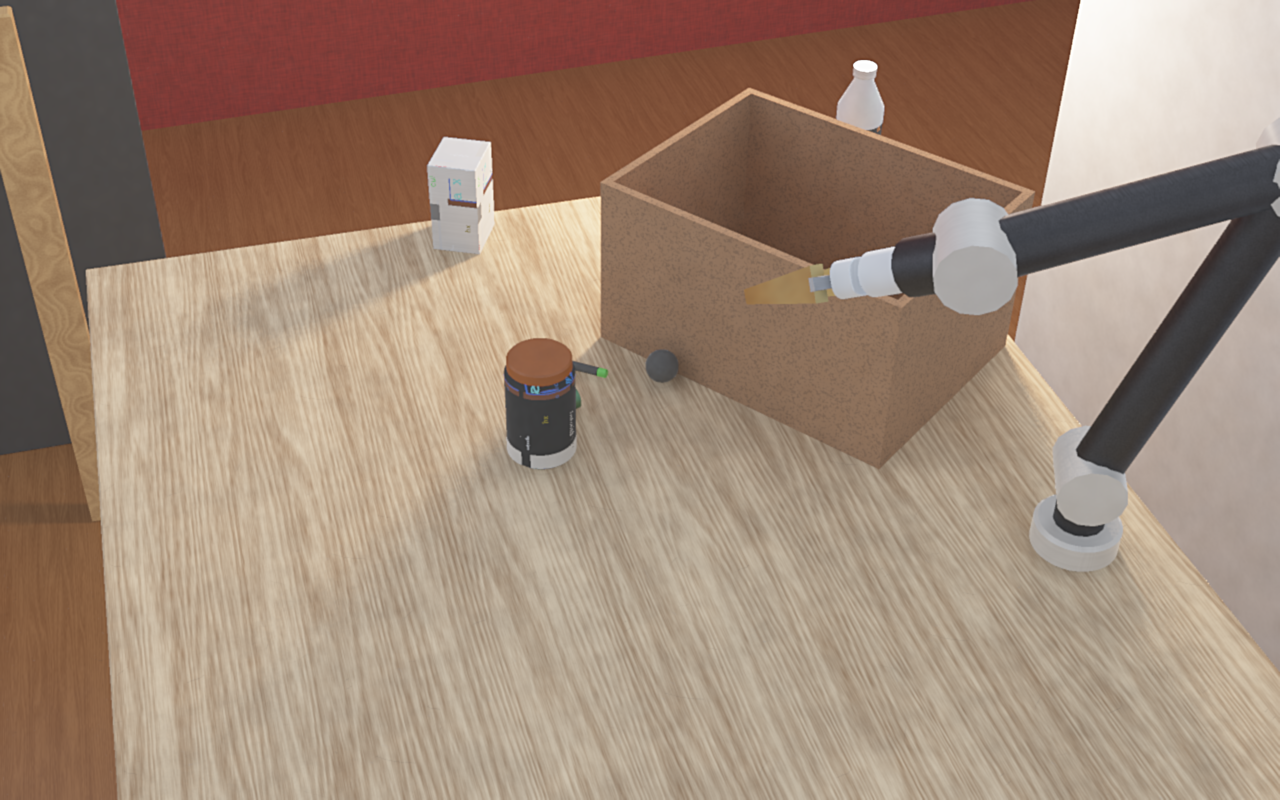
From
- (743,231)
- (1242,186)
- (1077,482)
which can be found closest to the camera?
(1242,186)

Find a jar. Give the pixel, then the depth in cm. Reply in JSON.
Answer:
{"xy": [540, 403], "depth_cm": 174.6}

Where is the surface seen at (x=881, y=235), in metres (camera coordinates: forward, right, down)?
(2.031, 0.301, -0.205)

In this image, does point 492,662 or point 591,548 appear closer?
point 492,662

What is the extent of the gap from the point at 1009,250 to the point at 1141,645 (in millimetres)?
482

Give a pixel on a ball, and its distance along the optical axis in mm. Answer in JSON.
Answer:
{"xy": [662, 366], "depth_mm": 1912}

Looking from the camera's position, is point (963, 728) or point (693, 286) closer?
point (963, 728)

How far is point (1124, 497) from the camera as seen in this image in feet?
5.359

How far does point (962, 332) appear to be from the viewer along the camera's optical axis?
1.863 m

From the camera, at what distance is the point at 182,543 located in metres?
1.709

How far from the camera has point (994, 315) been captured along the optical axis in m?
1.930

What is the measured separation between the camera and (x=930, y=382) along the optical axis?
72.57 inches

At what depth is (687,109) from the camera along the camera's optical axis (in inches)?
172.21

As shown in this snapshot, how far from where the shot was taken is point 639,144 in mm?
4221

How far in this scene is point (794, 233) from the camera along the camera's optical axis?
2.120 metres

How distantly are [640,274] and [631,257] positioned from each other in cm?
2.3

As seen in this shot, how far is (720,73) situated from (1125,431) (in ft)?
10.172

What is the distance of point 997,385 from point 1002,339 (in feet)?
0.242

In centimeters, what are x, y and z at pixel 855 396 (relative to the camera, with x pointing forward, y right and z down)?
(178.8, 23.7, -0.4)
